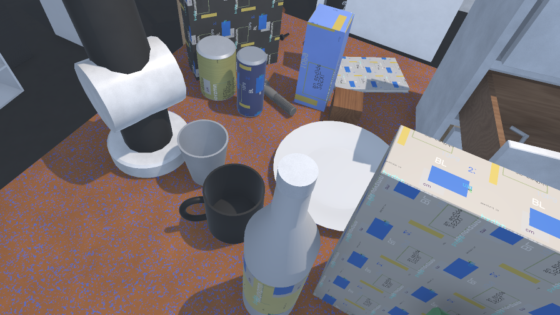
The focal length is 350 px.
<question>Find the distance between the point at (318, 65) and the camera. Give it in mm.</question>
<answer>Around 647 millimetres</answer>
<question>What's the depth to the point at (421, 135)? Give it in mm.</question>
<answer>Around 283 millimetres</answer>
<question>How far away from the viewer does the cup at (203, 144) sit? Give it in mm.</question>
<answer>Around 587 millimetres</answer>
<question>Which is further off, the point at (419, 151) or the can at (217, 67)?</question>
<answer>The can at (217, 67)</answer>
<question>please estimate depth for the block at (346, 105)
Give it in mm.</question>
<answer>Around 661 millimetres</answer>
<question>What is the direct line distance between the bolt at (279, 99) and the cup at (203, 144)? Give it in mm.</question>
<answer>Around 197 millimetres</answer>
<question>Depth estimate for the bolt at (279, 99), please. Give it in mm.</question>
<answer>Around 703 millimetres</answer>
<question>What distance separates the point at (535, 156) from the camera? Give it in mm.</question>
<answer>Around 394 millimetres</answer>
